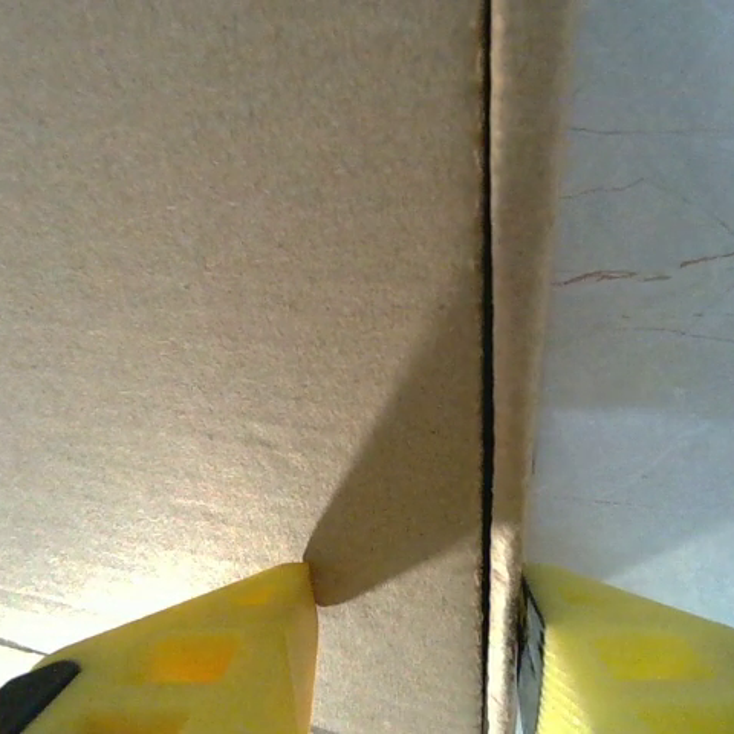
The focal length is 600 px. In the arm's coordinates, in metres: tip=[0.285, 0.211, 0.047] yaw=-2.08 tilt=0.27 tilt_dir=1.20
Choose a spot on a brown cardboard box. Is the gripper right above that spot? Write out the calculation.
Brown cardboard box: at (213, 245)
Going straight down, the gripper lands at: (453, 476)
Gap right in the picture ≈ -0.047 m
Gap up in the picture ≈ 0.043 m
Picture right, in the arm's axes = (cos(yaw), sin(yaw)) = (cos(-2.08), sin(-2.08)) = (-0.487, -0.873)
Picture up, in the arm's axes = (-sin(yaw), cos(yaw)) = (0.873, -0.487)
Move = gap right × picture right + gap up × picture up = -0.047 × (-0.487, -0.873) + 0.043 × (0.873, -0.487) = (0.060, 0.020) m
New position = tip + move = (0.285, 0.211) + (0.060, 0.020) = (0.345, 0.231) m
Distance to move = √(0.060² + 0.020²) = 0.063 m
Lined up (within 0.02 m)? 0.063 ≥ 0.02, so no
